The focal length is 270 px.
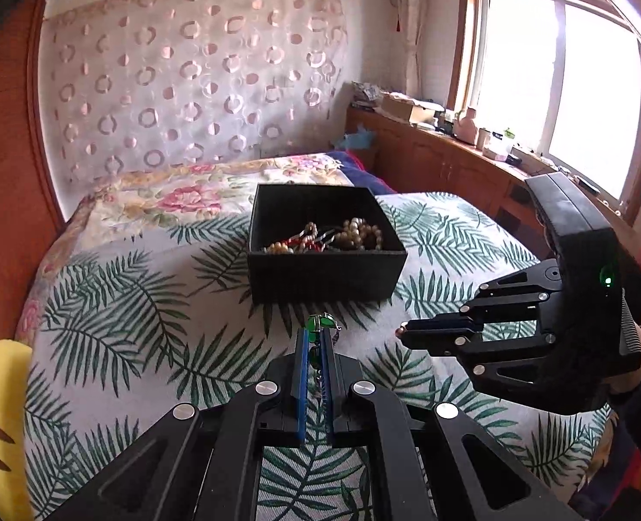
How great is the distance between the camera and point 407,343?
187 mm

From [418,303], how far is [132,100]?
2.055m

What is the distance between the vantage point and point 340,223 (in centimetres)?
31.1

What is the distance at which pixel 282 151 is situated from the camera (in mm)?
2022

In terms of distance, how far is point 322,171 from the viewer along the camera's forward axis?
1.263 metres

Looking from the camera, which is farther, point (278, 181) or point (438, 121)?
point (438, 121)

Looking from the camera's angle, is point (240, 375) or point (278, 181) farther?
point (278, 181)

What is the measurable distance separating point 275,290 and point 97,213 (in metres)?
1.023

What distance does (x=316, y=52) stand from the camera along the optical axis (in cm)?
158.1

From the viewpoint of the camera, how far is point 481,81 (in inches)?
53.92

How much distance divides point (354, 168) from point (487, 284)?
1.252 m

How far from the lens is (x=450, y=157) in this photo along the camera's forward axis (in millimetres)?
1319

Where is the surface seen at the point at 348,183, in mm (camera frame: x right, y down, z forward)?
(130, -355, 1188)

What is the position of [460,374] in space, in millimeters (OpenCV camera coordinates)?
(117, 93, 184)

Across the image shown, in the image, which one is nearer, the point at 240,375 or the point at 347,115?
the point at 240,375

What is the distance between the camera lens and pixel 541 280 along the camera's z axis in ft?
0.489

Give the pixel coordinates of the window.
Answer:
(591, 84)

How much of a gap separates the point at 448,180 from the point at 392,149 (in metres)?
0.518
